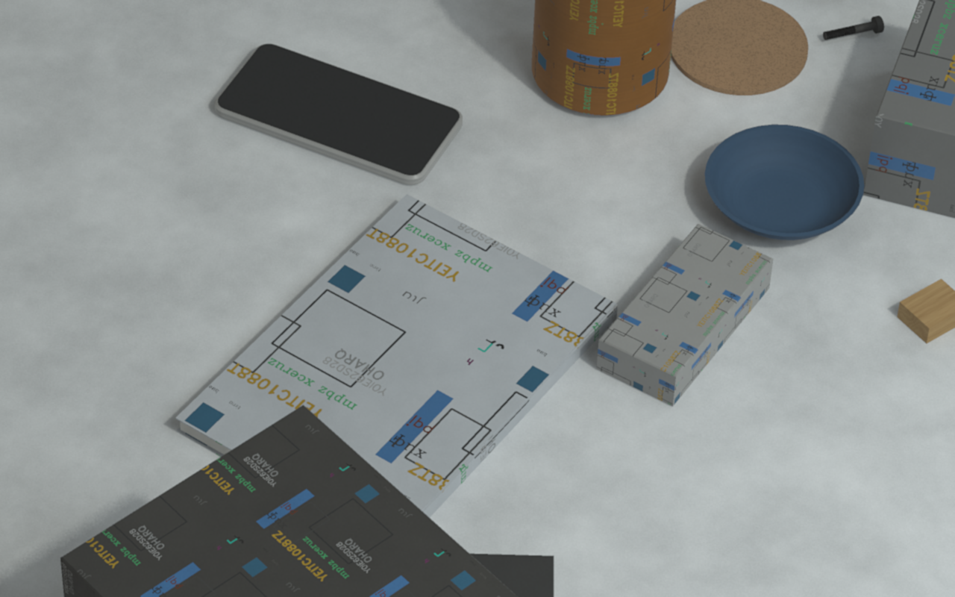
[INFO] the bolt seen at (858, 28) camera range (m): 2.22
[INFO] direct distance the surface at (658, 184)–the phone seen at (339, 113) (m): 0.21
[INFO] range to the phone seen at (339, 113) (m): 2.15
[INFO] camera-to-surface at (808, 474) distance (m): 1.96
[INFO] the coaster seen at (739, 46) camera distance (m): 2.21
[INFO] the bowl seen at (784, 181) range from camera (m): 2.12
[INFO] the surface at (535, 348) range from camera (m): 2.01
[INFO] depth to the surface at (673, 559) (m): 1.92
